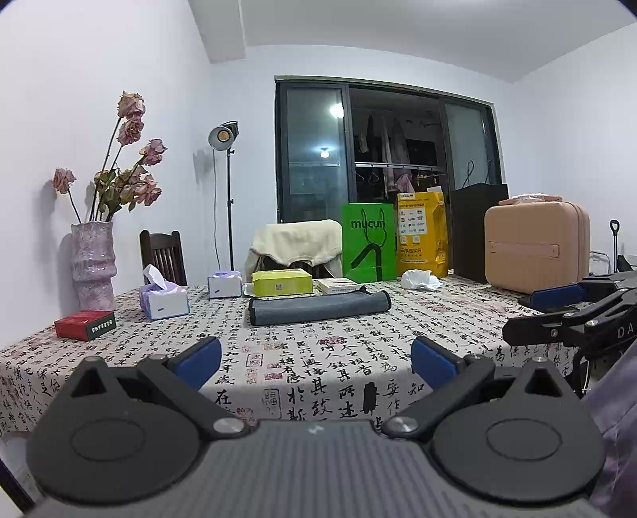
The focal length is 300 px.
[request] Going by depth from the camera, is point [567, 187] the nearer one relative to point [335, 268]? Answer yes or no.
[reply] No.
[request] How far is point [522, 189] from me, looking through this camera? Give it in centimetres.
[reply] 273 centimeters, roughly.
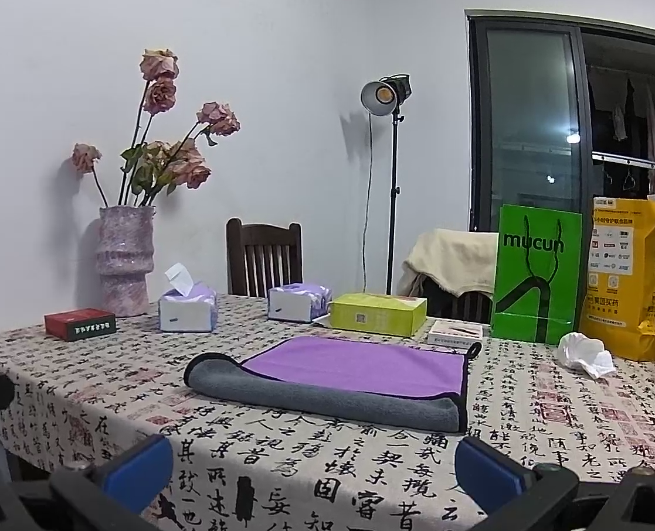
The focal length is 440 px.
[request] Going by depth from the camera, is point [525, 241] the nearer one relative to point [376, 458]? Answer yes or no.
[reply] No.
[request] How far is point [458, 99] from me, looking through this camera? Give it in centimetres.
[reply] 224 centimeters, roughly.
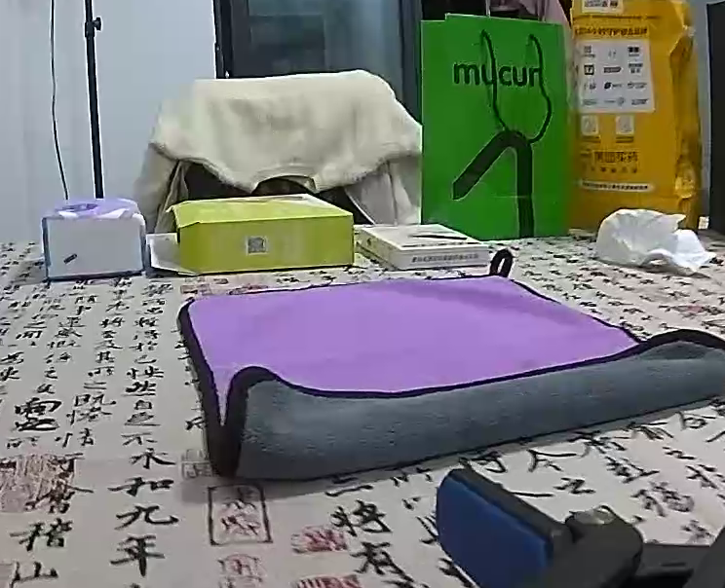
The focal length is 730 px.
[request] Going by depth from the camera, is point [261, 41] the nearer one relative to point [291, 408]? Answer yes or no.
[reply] No.
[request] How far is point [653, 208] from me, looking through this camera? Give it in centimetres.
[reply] 89 centimeters, roughly.
